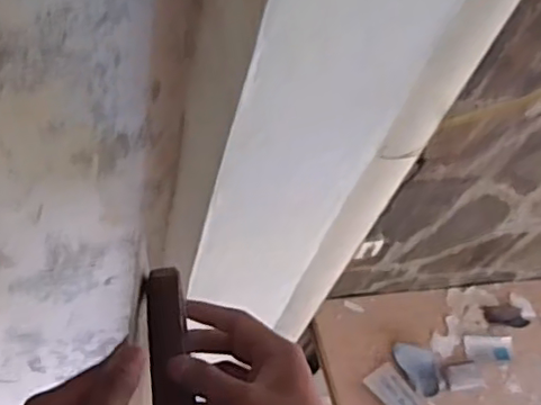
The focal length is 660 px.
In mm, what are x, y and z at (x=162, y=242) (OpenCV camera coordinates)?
(-180, 66, 1081)

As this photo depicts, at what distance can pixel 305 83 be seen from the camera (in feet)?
1.919

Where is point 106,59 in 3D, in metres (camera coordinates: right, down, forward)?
(-0.178, -0.156, 0.696)

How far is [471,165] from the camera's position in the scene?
104.7 cm

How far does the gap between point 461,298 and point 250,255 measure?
72.7cm

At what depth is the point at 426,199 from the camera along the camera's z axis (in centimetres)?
111.9

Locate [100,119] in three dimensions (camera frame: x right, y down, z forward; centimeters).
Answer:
(-20.6, -10.1, 77.8)

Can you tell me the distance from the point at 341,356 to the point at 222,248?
22.89 inches

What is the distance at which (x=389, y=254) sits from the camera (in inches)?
50.26

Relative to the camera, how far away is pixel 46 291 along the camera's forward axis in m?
1.130

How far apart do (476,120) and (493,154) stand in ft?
0.383

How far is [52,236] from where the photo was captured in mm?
986

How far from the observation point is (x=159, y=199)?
0.974 m

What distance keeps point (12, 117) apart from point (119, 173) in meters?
0.188

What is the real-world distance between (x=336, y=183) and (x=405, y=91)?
0.146 meters

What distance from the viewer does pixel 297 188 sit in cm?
74.4

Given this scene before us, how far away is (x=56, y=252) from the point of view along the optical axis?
1.030 meters
